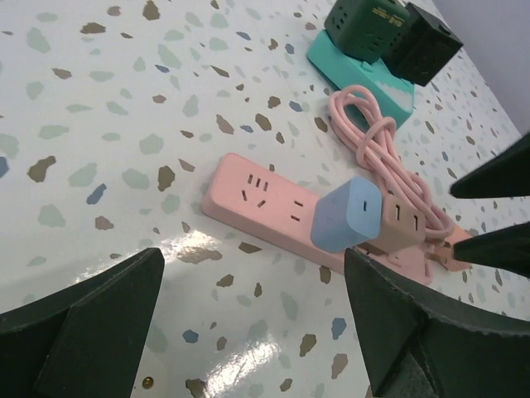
Q: With pixel x increasing to the right, is the image centre's x minus the teal power block at pixel <392, 91>'s x-coordinate negative or positive?
A) positive
B) negative
A: B
Q: If the photo is flipped horizontally, on which side of the teal power block at pixel <392, 91> would the pink power strip appear: left or right?
A) right
B) left
A: A
Q: Which side of the plug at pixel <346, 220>, right or left in the camera view, faces away from the pink power strip?
A) right
B) left
A: A
Q: Going by the picture, should the plug be shifted left or right to make it more off-centre?
A) right
B) left
A: A
Q: Would it be accurate to say the teal power block at pixel <392, 91> is farther from the camera than the pink power strip?
A) yes
B) no
A: A
Q: If the two were slid sideways, each keeping its distance from the camera, until they overlapped in the picture, which of the pink power strip or the teal power block at pixel <392, 91> would be partly hidden?
A) the teal power block
B) the pink power strip
A: A
